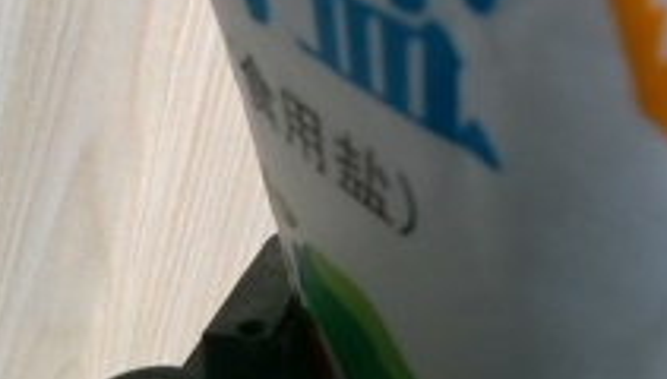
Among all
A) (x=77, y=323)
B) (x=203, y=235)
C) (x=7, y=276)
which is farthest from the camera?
(x=203, y=235)

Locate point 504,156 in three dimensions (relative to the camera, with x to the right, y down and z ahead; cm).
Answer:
(1.2, -0.2, 4.7)

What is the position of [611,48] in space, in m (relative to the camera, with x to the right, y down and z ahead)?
(0.017, -0.009, 0.041)

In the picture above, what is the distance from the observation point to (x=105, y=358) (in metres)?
0.255

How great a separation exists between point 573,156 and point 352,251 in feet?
0.079

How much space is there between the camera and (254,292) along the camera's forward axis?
0.089 meters

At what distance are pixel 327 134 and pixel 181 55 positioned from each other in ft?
0.637

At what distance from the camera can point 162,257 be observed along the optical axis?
0.873ft

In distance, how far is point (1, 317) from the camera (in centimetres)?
20.6

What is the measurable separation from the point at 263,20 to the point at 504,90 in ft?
0.067

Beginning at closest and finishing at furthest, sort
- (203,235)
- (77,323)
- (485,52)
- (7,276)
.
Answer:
1. (485,52)
2. (7,276)
3. (77,323)
4. (203,235)

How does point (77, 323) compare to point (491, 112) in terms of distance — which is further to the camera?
point (77, 323)

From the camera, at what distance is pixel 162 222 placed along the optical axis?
0.260 m

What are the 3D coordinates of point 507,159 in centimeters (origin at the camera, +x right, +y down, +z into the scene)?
(1.2, -0.2, 4.8)

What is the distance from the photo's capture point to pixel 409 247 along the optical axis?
5.7 cm

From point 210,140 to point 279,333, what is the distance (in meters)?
0.198

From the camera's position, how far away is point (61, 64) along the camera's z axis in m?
0.198

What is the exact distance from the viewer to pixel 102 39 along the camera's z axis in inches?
8.19

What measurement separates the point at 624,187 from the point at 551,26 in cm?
1.3

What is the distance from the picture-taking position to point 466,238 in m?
0.053

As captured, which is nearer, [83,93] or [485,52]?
[485,52]

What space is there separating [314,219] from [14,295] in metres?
0.169
